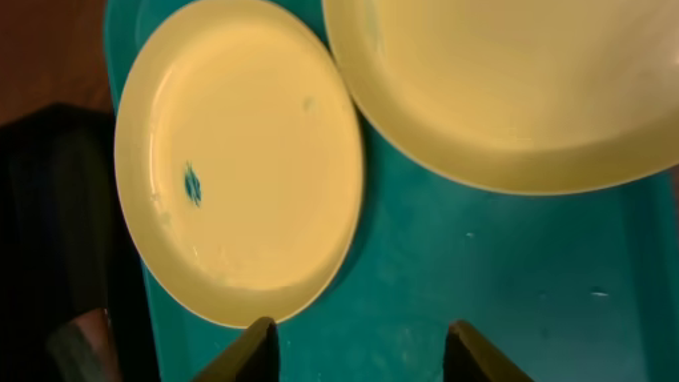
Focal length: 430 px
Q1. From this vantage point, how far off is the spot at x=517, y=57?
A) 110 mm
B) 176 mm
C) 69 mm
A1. B) 176 mm

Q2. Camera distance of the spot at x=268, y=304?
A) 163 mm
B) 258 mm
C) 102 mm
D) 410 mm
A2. B) 258 mm

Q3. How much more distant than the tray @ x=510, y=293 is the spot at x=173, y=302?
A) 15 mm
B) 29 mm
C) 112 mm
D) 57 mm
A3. C) 112 mm

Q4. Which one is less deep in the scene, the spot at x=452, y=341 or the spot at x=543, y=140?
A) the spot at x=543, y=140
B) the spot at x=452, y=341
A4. B) the spot at x=452, y=341

